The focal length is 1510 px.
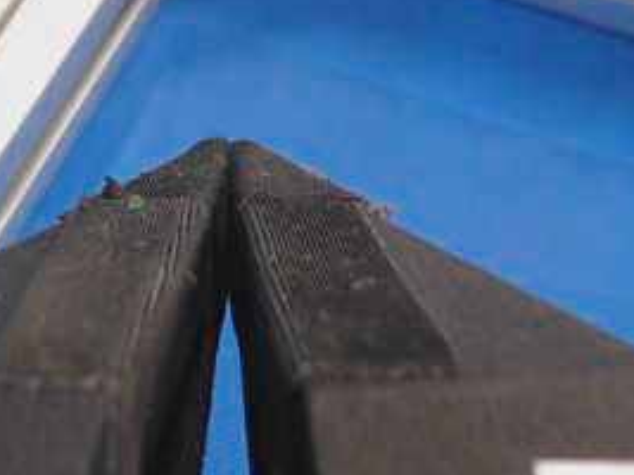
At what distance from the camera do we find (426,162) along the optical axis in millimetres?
294

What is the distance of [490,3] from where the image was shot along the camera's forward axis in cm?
32.2

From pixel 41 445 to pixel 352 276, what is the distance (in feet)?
0.10

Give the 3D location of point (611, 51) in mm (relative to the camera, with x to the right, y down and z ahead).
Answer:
(61, -39, 319)

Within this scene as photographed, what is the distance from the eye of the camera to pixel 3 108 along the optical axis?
0.25 m

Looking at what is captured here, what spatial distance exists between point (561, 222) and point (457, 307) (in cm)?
20.7

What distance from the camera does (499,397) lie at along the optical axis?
0.07 m

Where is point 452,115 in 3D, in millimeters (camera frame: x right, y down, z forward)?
(27, -24, 302)

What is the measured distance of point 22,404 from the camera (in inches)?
2.76

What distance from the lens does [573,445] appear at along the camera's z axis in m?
0.07

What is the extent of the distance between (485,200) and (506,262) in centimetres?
1.4

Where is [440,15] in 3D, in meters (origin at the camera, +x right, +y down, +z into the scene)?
(0.026, -0.047, 0.319)

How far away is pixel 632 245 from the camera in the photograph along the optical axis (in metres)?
0.29

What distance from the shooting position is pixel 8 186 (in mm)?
258

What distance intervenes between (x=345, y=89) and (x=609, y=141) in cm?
5.3

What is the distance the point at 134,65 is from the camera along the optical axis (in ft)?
0.98
